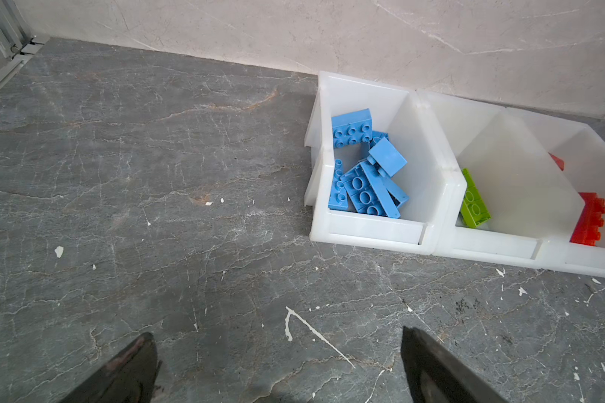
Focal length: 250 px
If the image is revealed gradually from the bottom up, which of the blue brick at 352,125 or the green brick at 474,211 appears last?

the blue brick

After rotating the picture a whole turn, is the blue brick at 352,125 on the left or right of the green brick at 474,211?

left

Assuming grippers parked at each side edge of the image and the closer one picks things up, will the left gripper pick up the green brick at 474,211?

no

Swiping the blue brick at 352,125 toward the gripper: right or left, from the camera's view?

left

